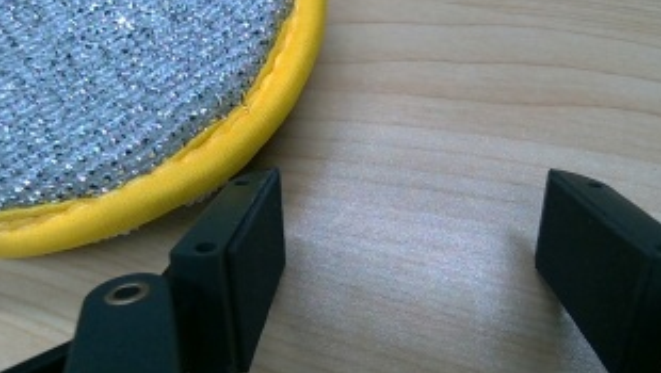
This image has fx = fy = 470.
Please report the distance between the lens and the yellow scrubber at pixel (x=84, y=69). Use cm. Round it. 11
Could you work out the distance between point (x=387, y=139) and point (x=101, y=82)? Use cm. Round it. 7
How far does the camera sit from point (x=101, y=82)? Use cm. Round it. 10
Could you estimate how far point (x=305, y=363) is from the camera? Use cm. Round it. 10
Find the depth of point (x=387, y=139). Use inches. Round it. 5
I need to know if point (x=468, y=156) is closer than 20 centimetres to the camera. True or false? True.
